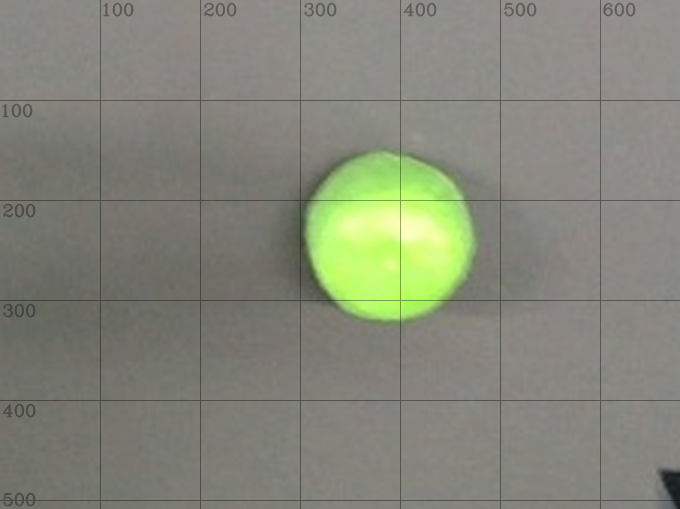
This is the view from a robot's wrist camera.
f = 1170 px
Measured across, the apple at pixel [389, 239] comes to 75 mm.
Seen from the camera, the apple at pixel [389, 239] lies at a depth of 504 mm.
